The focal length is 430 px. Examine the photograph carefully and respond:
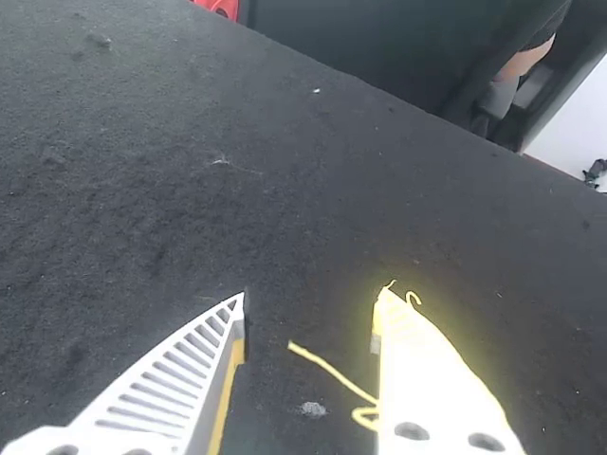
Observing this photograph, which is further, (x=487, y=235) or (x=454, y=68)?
(x=454, y=68)

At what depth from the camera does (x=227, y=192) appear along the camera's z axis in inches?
12.68

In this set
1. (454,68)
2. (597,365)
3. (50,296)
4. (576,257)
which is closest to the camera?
(50,296)

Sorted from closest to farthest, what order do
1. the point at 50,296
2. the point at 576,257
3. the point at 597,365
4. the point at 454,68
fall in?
the point at 50,296 → the point at 597,365 → the point at 576,257 → the point at 454,68

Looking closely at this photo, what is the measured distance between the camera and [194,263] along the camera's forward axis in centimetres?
27.5

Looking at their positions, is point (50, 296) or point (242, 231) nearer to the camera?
point (50, 296)

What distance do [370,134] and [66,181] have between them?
0.874 ft

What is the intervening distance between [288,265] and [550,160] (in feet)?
5.532

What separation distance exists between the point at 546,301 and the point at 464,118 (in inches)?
19.74

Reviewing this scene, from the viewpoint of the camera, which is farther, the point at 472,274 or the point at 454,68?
the point at 454,68

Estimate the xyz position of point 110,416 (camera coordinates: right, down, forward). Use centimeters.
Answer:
(-3.4, 3.6, 8.0)

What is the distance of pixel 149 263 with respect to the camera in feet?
0.877

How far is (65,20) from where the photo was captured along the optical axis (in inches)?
16.57

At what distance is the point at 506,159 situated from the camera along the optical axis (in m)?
0.447

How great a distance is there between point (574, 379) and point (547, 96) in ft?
3.687

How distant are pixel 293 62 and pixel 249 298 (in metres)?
0.302

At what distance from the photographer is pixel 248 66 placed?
0.444 m

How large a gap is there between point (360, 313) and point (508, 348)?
105 mm

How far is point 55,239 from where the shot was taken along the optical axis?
10.33 inches

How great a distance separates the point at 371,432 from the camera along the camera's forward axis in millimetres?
233

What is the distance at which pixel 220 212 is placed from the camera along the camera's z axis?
1.010 feet

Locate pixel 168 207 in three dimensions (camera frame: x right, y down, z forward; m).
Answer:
(-0.086, -0.010, 0.300)

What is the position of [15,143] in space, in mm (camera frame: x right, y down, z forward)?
(-194, -55, 304)
